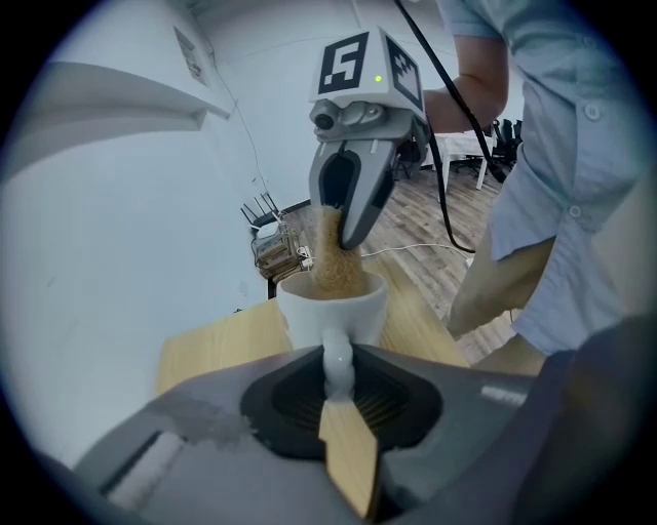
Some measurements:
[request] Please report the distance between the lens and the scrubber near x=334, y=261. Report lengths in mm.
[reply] The depth is 145 millimetres.
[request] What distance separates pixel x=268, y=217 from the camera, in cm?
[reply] 129.5 centimetres, roughly.
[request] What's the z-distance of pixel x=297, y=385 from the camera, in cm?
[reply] About 6.2 centimetres.
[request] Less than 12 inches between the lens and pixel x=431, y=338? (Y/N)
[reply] Y
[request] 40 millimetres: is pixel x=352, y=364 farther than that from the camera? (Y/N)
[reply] Y
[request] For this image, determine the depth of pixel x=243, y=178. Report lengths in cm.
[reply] 130.4 centimetres from the camera.
